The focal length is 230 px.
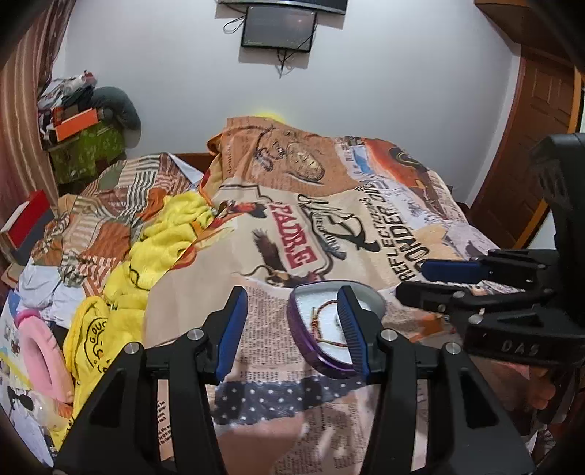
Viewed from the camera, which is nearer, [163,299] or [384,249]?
[163,299]

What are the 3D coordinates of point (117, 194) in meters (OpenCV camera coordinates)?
(-0.679, -0.161, 0.660)

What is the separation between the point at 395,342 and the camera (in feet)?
0.231

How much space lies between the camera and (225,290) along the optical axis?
22.9 centimetres

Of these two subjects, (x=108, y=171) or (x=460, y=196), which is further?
(x=460, y=196)

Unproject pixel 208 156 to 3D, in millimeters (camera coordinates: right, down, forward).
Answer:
(-329, -310, 794)

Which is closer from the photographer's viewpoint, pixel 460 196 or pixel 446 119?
pixel 446 119

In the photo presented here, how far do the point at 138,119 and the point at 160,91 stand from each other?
25.0 centimetres

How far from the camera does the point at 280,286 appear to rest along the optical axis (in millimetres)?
255

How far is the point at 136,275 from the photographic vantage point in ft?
0.991

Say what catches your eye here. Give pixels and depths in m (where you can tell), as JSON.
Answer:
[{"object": "printed bedspread", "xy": [278, 234], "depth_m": 0.313}, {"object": "red box", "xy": [29, 219]}, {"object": "wooden door", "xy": [538, 139]}]

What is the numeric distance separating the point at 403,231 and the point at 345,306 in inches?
12.17

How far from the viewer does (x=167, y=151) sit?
4.377ft

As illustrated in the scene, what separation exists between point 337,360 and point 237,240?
18.4cm

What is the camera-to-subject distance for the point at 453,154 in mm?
1503

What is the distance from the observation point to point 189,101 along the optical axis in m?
1.139

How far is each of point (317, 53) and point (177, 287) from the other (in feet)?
4.680

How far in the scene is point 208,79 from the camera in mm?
1060
